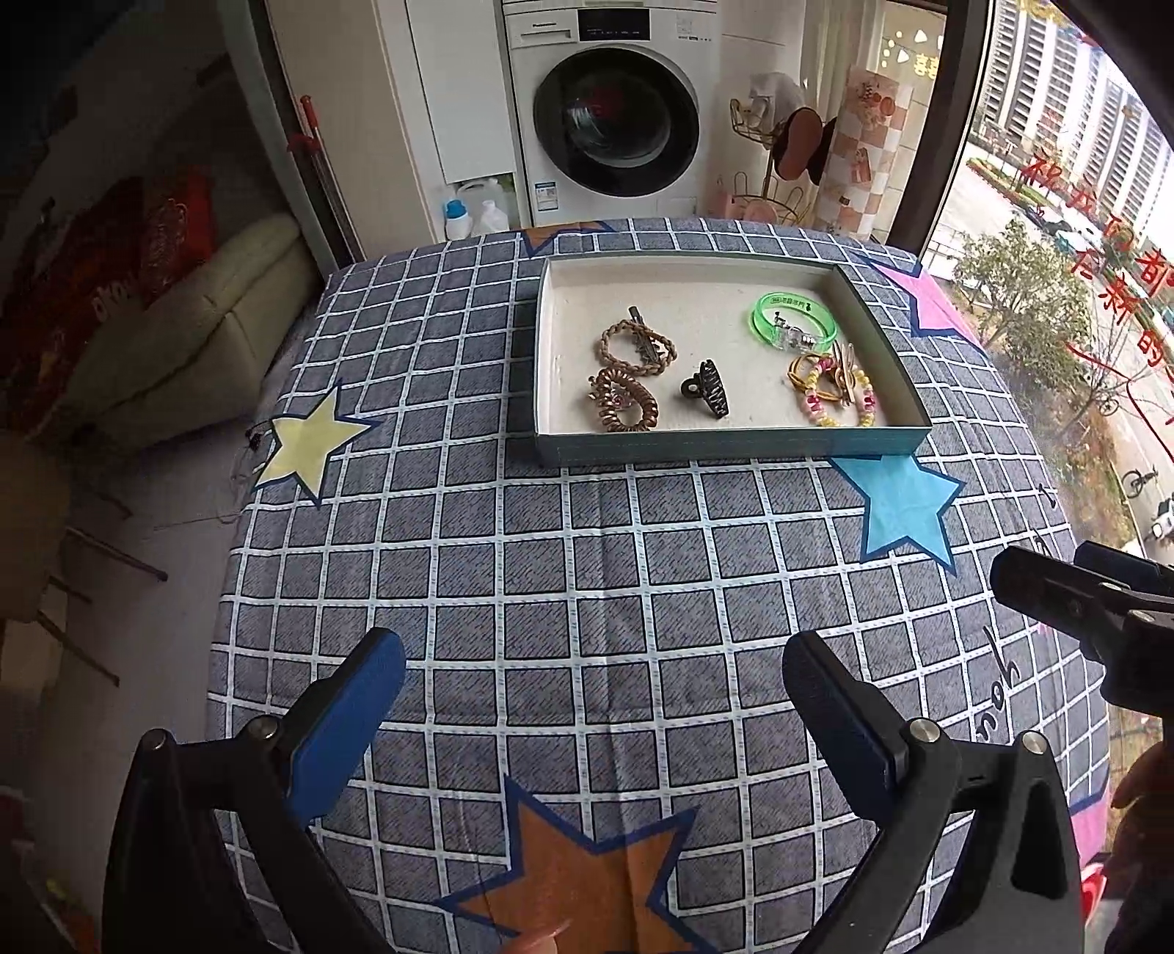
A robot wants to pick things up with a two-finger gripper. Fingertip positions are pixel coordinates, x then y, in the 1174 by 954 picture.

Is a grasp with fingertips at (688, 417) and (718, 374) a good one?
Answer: Yes

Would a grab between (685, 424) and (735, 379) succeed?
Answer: Yes

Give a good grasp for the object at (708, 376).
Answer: [[696, 433], [721, 367]]

